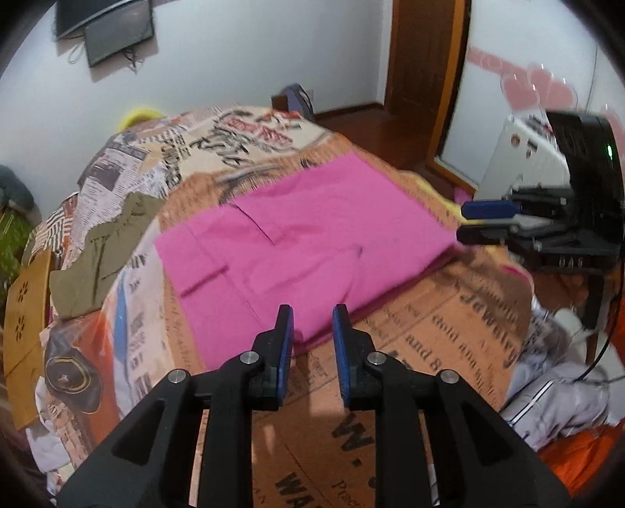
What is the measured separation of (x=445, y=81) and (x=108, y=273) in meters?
1.557

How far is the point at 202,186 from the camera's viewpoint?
0.335 meters

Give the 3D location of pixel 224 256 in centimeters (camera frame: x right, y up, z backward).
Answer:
(-8.0, -0.5, -20.5)

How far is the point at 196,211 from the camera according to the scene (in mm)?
308

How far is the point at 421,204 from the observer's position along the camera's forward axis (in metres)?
0.341

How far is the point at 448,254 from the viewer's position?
0.742 ft

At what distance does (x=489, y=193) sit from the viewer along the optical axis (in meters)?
0.827

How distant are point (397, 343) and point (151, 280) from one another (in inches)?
10.03

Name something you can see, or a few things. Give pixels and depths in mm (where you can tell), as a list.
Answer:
- pink pants (308, 242): 225 mm
- newspaper-print bedspread (449, 336): 143 mm
- cardboard box (24, 312)
- olive garment (105, 251)

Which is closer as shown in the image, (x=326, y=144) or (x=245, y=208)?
(x=245, y=208)

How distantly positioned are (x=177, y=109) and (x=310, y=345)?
1.571 m

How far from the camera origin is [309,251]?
0.214 m

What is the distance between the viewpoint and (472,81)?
2.607 feet

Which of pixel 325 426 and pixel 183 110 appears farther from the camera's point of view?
pixel 183 110

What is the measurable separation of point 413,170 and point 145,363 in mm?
1565

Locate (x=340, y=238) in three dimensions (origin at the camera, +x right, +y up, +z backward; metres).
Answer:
(0.027, 0.013, -0.235)

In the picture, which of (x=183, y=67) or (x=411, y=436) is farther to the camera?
(x=183, y=67)

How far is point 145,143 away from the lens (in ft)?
1.640
